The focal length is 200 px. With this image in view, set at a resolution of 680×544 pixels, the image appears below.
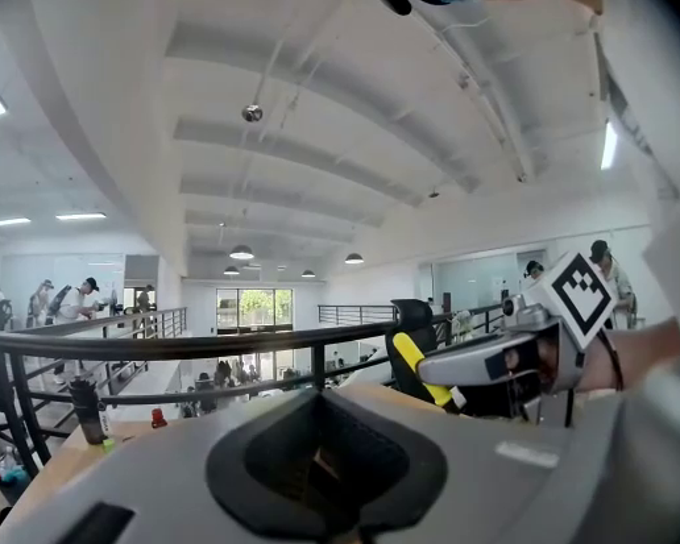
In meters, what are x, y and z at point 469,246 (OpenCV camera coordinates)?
(2.973, -0.603, 4.259)

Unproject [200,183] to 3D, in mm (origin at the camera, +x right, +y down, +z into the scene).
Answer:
(-2991, -2039, 3597)

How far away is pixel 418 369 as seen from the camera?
17.6cm

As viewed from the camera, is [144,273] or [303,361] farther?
[303,361]

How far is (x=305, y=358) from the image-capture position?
5444mm

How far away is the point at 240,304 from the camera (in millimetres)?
5393

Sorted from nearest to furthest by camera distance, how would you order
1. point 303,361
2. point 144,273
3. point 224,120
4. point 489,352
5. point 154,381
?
point 489,352
point 154,381
point 224,120
point 144,273
point 303,361

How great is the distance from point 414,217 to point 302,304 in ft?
13.321

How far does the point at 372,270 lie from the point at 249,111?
16.953ft

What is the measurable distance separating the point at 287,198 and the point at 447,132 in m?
3.619

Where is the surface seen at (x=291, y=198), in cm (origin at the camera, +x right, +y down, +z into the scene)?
(-116.2, -186.5, 474.8)

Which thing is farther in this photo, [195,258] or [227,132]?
[195,258]

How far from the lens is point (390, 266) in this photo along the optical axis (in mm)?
5737

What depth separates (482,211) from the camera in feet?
13.245

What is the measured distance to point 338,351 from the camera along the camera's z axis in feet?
18.465

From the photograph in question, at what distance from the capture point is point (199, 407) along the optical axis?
3.697 metres

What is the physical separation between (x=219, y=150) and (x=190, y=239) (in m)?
3.528

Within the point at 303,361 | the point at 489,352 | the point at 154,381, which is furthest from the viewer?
the point at 303,361

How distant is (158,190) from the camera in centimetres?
222.6

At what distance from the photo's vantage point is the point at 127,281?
3123mm

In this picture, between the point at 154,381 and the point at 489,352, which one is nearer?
the point at 489,352

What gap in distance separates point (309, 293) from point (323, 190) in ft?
9.981

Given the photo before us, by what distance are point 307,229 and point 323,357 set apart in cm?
541.9
